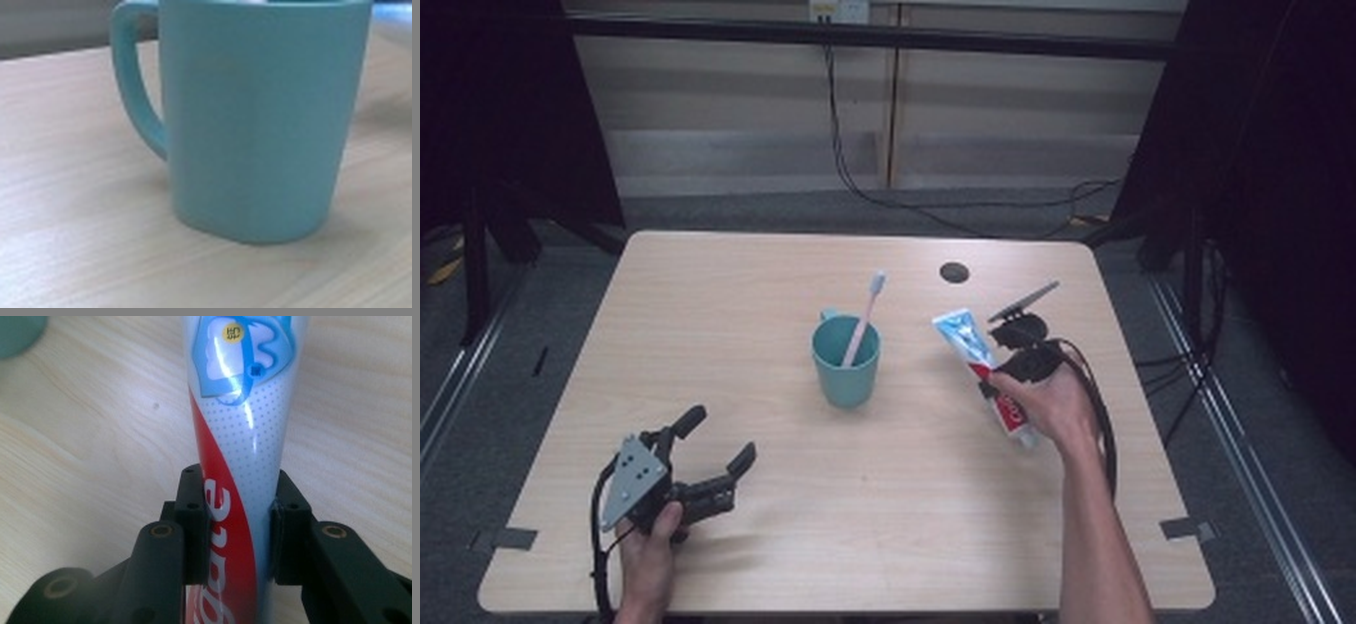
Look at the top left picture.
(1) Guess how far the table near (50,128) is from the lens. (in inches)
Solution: 14.9 in
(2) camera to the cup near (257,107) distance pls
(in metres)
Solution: 0.234 m
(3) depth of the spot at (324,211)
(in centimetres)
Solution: 27.5 cm
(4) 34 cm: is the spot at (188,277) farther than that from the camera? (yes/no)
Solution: No
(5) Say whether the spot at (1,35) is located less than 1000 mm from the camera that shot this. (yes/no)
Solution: No
